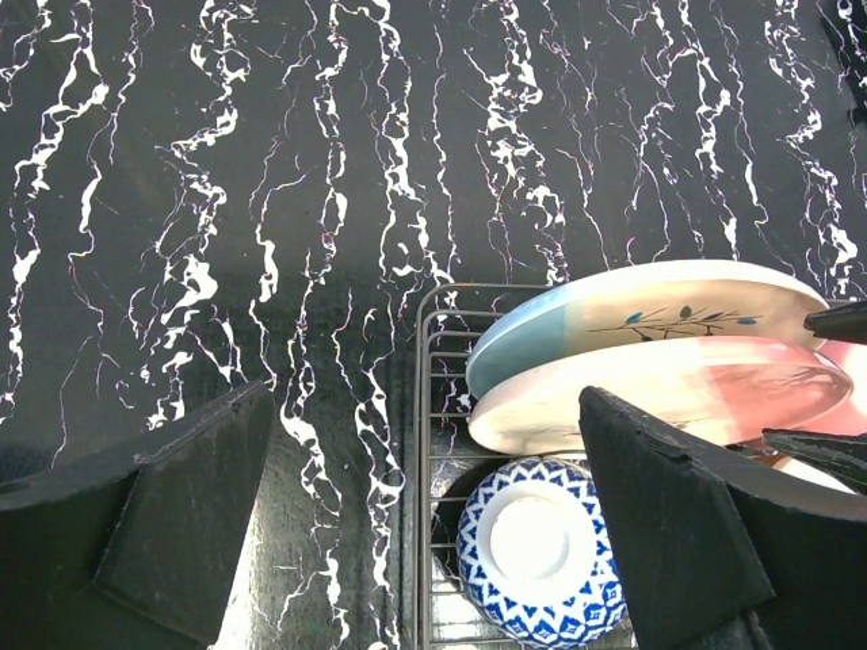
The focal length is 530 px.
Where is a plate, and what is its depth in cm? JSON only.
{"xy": [657, 301], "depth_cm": 26.3}
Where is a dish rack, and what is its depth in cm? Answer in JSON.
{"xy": [453, 463], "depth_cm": 39.8}
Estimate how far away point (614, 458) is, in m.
0.12
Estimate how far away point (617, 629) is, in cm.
38.0
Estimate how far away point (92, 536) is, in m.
0.07
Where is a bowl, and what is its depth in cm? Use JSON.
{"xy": [537, 568], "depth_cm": 28.7}
